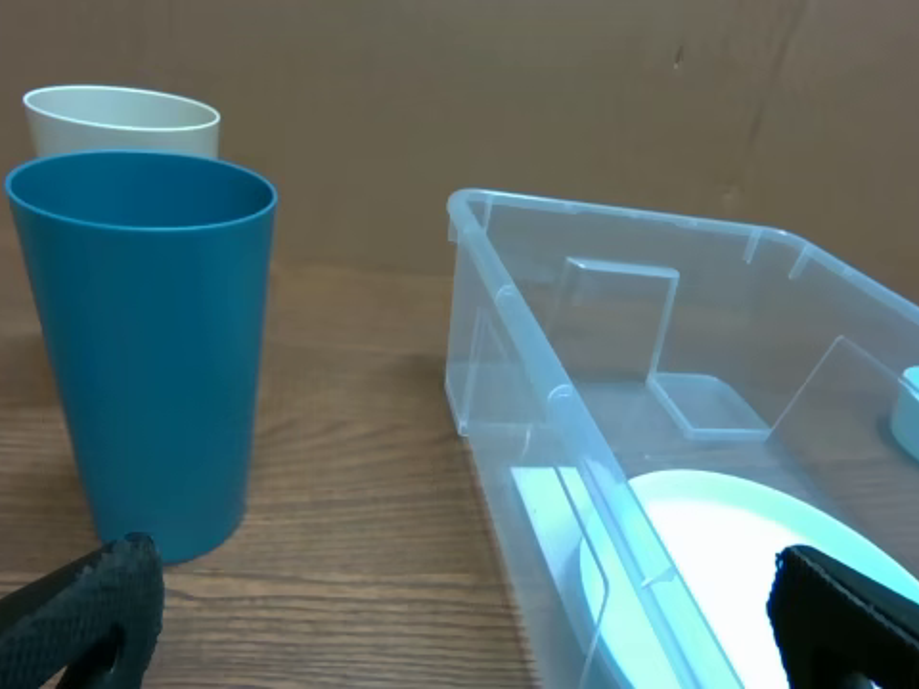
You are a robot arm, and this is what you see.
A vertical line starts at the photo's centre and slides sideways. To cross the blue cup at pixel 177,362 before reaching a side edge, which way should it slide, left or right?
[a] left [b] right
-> [a]
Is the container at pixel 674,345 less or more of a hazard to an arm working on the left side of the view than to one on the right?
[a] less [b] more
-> [a]
